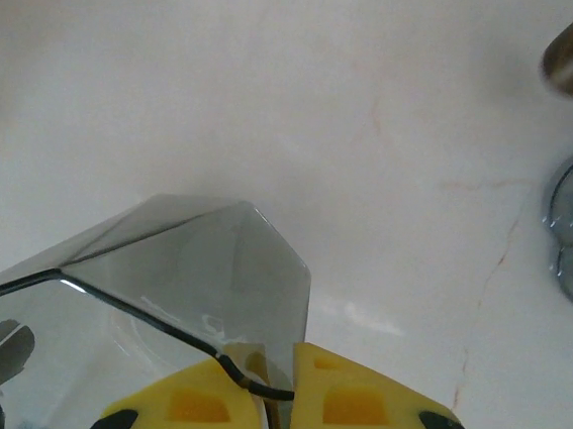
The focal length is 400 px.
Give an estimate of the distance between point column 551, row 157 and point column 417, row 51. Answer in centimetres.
As the crow flies, point column 551, row 157 to point column 417, row 51 is 7 cm.
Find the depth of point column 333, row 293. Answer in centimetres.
Looking through the camera, point column 333, row 293 is about 19 cm away.
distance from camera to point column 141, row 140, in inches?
From where the picture was taken, point column 141, row 140 is about 7 in away.
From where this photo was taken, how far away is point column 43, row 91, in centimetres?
The camera sees point column 43, row 91 at a depth of 19 cm.
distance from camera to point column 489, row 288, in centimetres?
The depth of point column 489, row 288 is 18 cm.
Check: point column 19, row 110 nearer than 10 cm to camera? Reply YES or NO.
NO.
